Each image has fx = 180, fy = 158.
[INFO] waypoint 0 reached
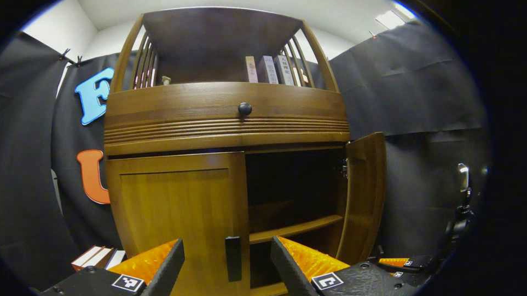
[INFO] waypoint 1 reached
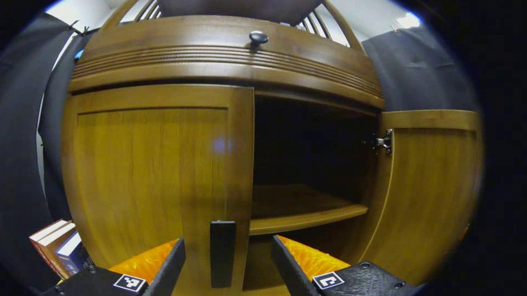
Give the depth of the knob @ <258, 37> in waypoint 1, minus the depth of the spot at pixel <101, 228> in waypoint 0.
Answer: -26.2 centimeters
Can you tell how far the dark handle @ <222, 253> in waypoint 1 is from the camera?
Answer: 18.2 centimeters
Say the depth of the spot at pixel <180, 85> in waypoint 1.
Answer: 16.1 centimeters
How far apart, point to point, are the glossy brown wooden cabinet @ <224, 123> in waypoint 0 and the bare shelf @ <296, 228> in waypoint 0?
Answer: 30.0 centimeters
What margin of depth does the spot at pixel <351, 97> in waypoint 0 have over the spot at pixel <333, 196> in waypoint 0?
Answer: 55.4 centimeters
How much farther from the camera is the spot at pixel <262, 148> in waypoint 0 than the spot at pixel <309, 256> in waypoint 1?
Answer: 21.3 centimeters
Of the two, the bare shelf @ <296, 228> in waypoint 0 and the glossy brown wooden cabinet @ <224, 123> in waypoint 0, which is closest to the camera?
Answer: the glossy brown wooden cabinet
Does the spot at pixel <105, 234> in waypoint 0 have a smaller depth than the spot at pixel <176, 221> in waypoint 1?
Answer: no
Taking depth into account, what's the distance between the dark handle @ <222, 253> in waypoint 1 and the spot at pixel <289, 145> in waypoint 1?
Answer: 39.6 centimeters
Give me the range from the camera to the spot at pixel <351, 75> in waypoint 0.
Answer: 96.7 centimeters
